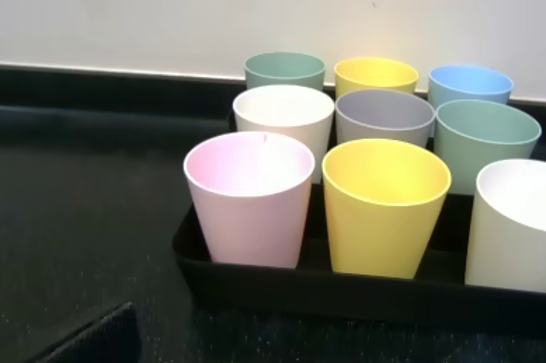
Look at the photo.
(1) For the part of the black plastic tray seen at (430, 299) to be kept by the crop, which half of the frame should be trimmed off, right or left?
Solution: Left.
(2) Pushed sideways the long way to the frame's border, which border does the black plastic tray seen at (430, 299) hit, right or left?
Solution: Left.
